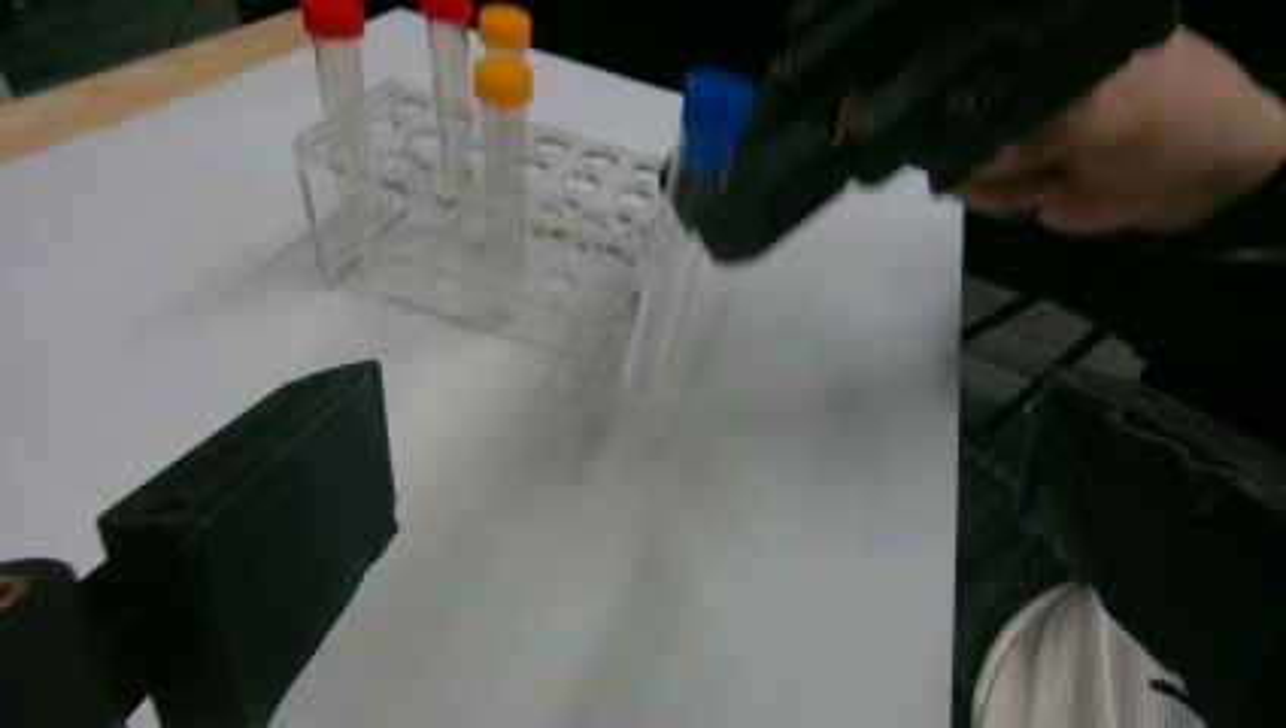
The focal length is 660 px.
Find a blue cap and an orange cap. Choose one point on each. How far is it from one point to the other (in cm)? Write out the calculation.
Blue cap: pixel (717, 86), depth ≈ 15.2 cm
Orange cap: pixel (501, 74), depth ≈ 22.8 cm
Offset across the image ≈ 7.6 cm
Depth offset = 22.8 - 15.2 = 7.6 cm
Total distance = √(offset across the image² + depth offset²) = √(7.6² + 7.6²) = 10.7 cm
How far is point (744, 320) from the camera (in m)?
0.345
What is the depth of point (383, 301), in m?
0.313
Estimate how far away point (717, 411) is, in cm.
29.6
